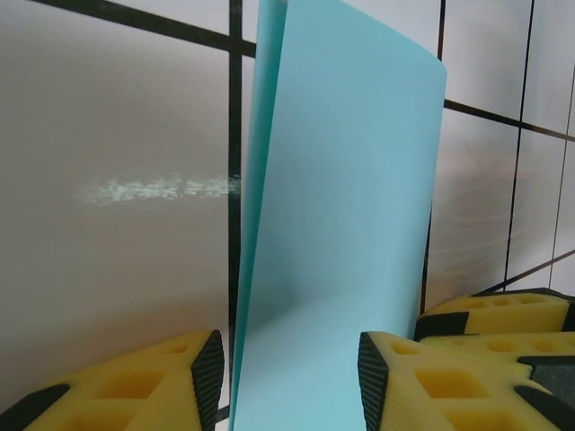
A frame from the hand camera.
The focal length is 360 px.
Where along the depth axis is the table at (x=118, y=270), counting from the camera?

0.079 m

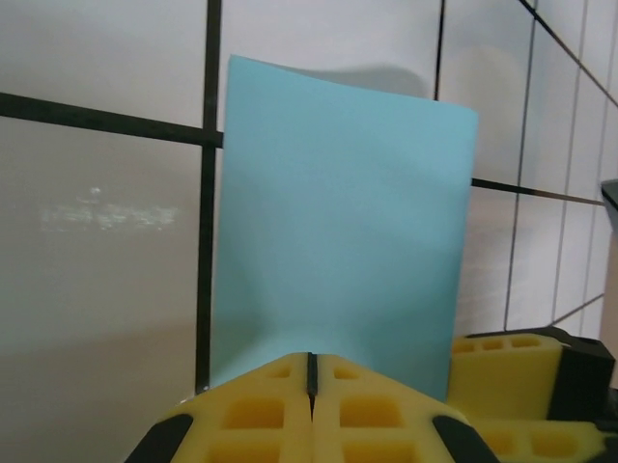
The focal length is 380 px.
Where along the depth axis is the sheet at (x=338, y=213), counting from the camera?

0.118 m

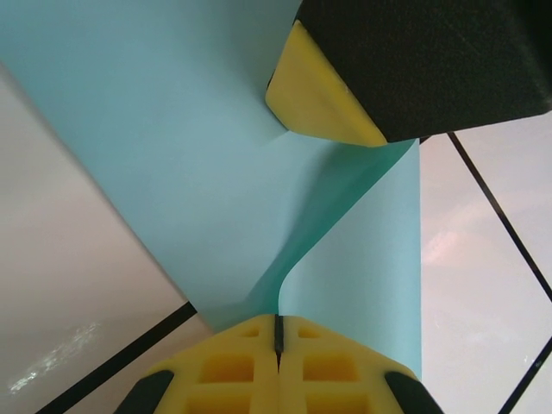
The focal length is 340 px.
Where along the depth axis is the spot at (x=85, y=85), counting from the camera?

0.095 m

